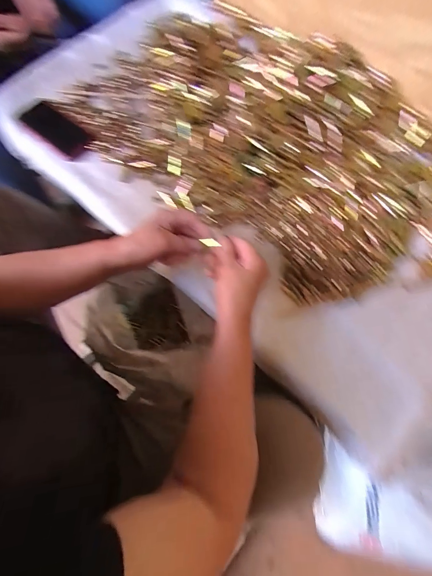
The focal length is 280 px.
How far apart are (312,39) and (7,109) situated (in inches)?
22.80

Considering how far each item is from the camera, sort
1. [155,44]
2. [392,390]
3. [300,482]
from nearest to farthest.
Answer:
[300,482] < [392,390] < [155,44]

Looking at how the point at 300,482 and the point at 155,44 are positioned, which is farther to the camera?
the point at 155,44

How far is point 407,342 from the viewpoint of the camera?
1.418 feet

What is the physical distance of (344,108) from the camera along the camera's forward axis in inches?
21.54

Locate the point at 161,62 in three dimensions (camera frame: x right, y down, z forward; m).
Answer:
(-0.107, -0.446, 0.564)

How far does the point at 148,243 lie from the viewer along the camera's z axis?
15.35 inches

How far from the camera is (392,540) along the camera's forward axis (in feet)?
2.164

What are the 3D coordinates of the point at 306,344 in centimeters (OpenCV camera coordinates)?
(15.0, 9.3, 46.9)

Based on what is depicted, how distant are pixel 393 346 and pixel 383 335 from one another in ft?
0.068

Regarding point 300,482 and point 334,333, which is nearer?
point 300,482

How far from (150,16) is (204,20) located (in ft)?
0.394

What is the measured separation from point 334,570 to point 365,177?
1035 mm

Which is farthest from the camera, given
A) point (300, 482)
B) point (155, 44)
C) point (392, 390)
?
point (155, 44)

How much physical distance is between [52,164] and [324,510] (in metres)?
1.106

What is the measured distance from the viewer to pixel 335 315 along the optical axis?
0.461m

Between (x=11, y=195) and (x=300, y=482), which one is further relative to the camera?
(x=11, y=195)

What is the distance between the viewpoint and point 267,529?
878mm

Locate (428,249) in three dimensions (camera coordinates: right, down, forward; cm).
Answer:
(36.3, -6.6, 48.5)

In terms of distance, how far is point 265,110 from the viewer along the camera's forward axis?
1.654ft

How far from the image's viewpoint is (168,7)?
597 millimetres

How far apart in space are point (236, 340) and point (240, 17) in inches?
25.98

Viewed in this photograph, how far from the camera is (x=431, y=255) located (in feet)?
1.569
